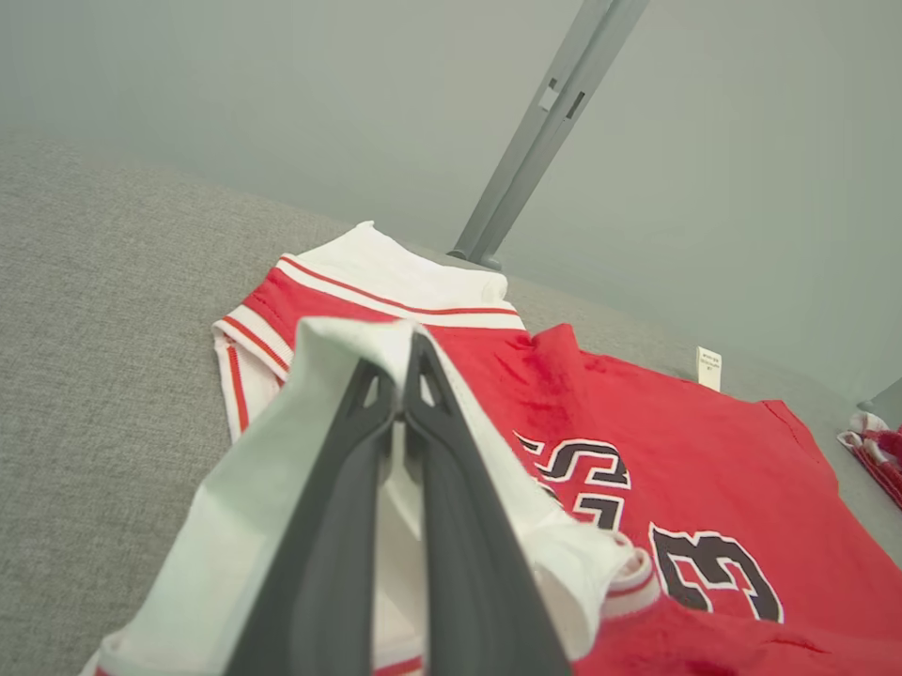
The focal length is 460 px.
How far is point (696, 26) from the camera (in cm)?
49.6
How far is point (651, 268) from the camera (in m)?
0.70
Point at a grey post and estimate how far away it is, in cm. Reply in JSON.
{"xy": [545, 123], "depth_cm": 57.0}
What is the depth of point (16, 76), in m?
0.50
